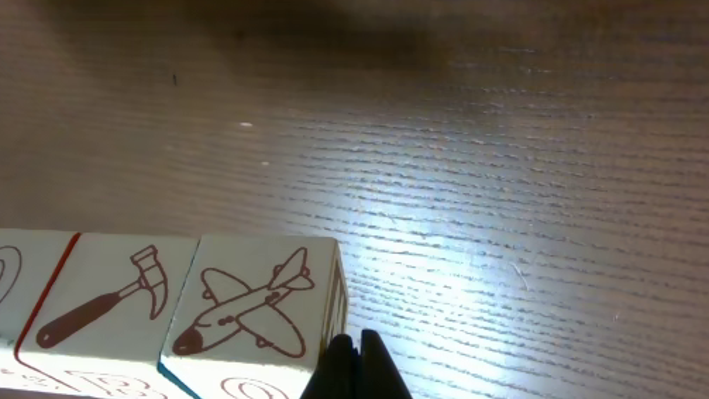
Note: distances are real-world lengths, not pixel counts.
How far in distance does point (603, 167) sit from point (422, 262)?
0.238 ft

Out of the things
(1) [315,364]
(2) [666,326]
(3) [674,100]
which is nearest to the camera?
(1) [315,364]

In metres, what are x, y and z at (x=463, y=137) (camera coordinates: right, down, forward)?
(0.038, -0.022, 0.161)

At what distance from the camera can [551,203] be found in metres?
0.16

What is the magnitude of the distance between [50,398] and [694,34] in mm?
401

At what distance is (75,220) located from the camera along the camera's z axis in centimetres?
24.1

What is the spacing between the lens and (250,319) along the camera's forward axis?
0.283 feet

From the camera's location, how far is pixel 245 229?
20.5 centimetres

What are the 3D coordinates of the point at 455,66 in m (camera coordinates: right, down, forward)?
(0.034, -0.044, 0.154)

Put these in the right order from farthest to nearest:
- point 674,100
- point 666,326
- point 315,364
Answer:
point 666,326 > point 674,100 > point 315,364

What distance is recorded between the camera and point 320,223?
19.1 centimetres

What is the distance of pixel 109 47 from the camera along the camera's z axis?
7.77 inches

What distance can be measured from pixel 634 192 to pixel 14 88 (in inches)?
10.90

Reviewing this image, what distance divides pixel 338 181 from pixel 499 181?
6.1 cm

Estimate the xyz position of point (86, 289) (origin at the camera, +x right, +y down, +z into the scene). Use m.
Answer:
(-0.057, 0.019, 0.095)

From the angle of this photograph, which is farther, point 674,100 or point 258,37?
point 258,37

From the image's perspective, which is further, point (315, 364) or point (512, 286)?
point (512, 286)

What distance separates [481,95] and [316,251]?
90 mm

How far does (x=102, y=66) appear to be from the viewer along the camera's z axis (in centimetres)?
20.2

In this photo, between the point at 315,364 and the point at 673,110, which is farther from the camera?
the point at 673,110

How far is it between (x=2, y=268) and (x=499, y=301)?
0.515 ft

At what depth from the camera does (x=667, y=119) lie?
0.14m

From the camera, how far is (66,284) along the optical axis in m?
0.10
